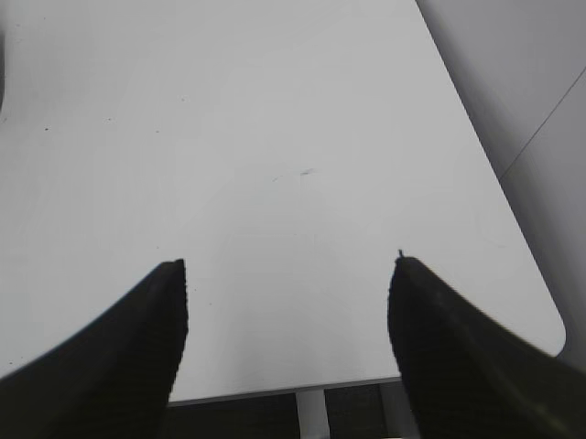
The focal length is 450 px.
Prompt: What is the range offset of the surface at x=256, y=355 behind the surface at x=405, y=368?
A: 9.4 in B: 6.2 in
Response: B

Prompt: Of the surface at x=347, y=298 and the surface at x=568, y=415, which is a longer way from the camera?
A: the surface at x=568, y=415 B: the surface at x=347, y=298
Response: B

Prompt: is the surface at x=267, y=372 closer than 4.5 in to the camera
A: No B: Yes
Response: A

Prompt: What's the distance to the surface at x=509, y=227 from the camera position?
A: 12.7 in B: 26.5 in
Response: A

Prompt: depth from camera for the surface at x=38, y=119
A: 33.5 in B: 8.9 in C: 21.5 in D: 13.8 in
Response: D

